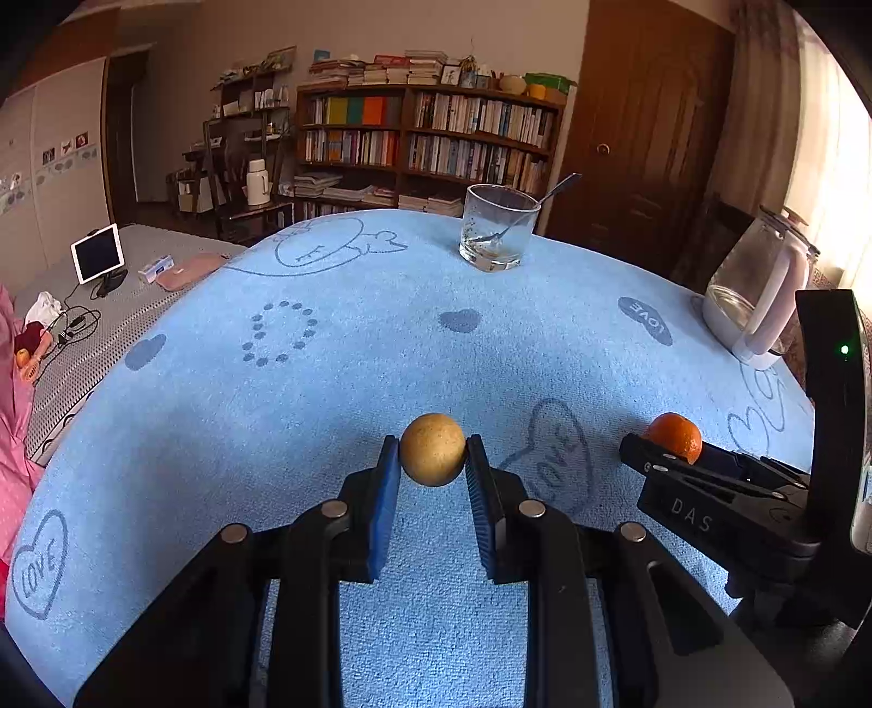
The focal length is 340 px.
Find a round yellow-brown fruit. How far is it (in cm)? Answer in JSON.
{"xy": [431, 449], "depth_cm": 11.0}
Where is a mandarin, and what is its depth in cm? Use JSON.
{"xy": [674, 435], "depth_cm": 15.6}
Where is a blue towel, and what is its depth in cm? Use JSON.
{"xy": [327, 391], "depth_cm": 18.0}
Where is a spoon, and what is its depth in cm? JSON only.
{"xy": [564, 184], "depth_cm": 25.3}
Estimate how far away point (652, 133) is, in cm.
120.2
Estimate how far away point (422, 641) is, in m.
0.10
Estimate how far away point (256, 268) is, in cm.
26.1
